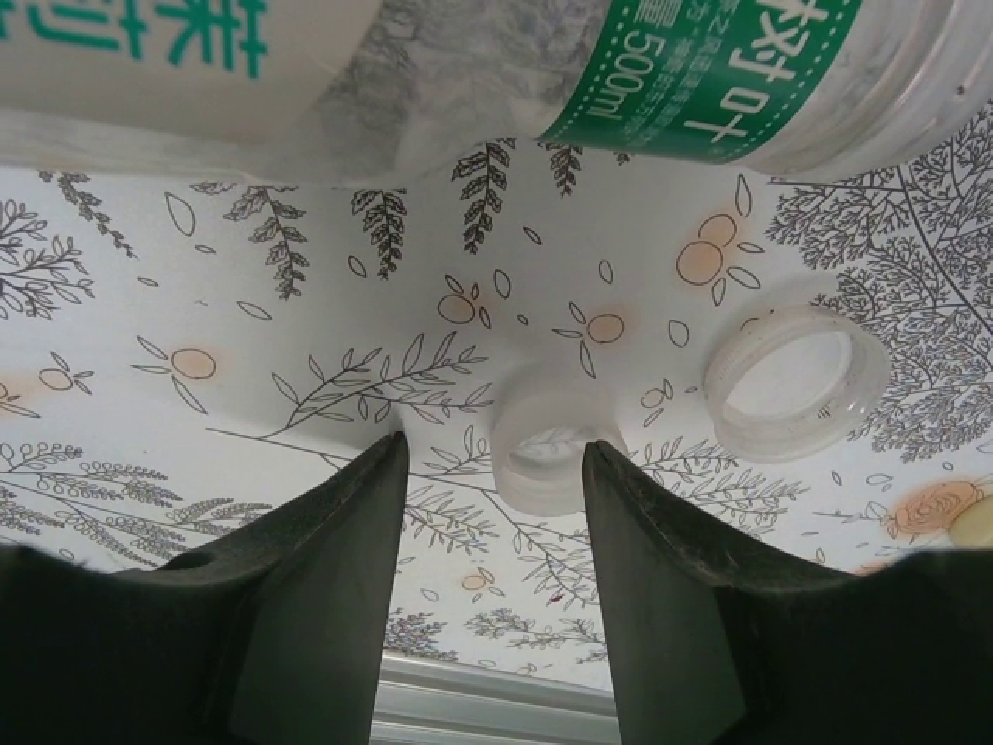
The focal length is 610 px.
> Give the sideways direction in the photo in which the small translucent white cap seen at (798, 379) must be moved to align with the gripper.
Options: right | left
left
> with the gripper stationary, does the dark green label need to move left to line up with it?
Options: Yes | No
Yes
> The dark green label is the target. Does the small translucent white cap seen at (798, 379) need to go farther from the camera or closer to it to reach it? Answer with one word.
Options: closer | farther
closer
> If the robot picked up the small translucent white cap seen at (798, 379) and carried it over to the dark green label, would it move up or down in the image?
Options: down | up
up
